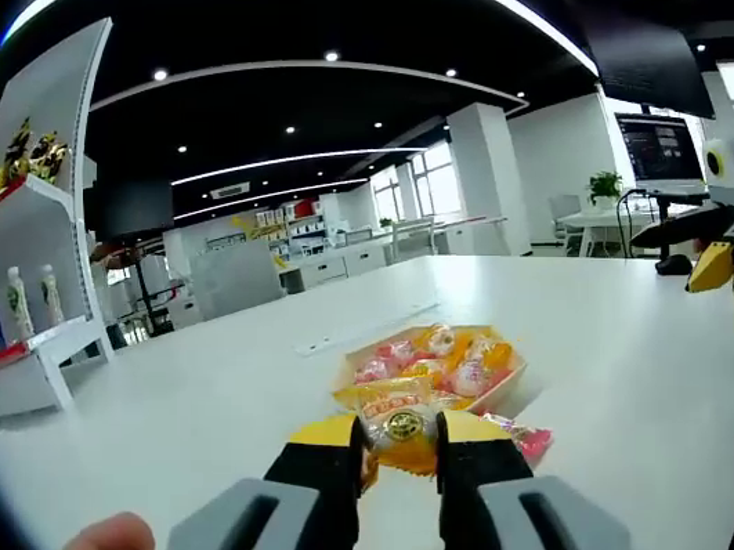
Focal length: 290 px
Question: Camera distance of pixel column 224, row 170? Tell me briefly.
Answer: The camera is 178.5 inches from pixel column 224, row 170.

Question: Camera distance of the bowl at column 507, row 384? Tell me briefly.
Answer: The camera is 9.1 inches from the bowl at column 507, row 384.

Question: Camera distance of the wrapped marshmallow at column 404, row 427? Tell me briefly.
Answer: The camera is 3.6 inches from the wrapped marshmallow at column 404, row 427.

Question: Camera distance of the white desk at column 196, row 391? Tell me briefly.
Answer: The camera is 16.0 inches from the white desk at column 196, row 391.

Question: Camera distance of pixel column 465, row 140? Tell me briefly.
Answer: The camera is 157.3 inches from pixel column 465, row 140.

